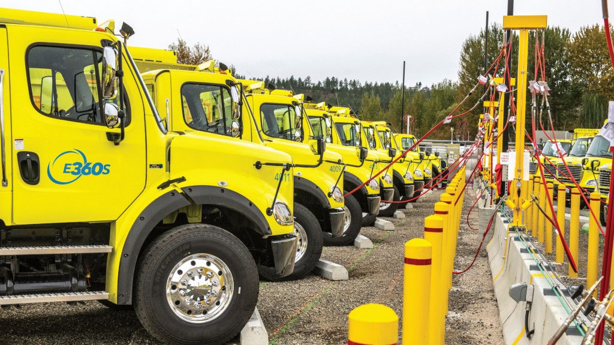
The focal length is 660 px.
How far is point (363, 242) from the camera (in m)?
11.492
